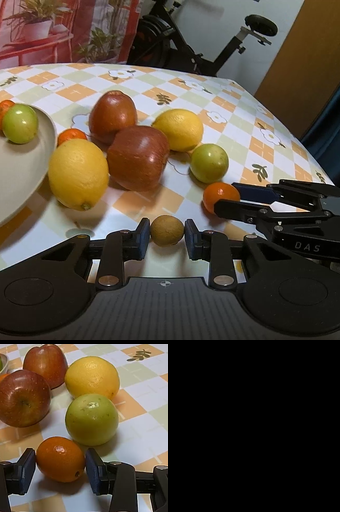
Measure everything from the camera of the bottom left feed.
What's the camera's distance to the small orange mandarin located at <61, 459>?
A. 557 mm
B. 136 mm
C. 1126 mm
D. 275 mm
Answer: B.
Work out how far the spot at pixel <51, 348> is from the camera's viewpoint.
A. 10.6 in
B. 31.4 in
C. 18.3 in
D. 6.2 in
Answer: A.
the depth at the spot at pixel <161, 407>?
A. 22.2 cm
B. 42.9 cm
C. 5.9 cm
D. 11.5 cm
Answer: A.
